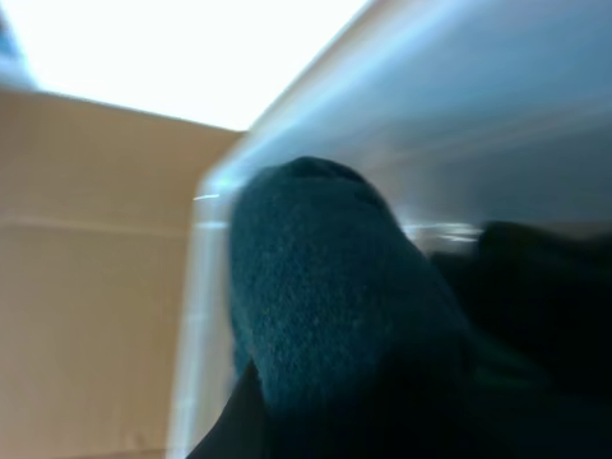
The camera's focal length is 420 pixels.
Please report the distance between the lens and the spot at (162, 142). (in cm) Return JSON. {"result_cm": 75.0}
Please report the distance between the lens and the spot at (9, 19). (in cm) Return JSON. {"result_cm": 50.7}
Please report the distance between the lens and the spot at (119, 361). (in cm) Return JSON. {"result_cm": 69.8}
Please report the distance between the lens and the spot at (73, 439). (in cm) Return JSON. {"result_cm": 66.5}
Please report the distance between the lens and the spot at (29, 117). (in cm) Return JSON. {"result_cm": 66.5}
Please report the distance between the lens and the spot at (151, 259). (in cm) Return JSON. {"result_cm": 73.0}
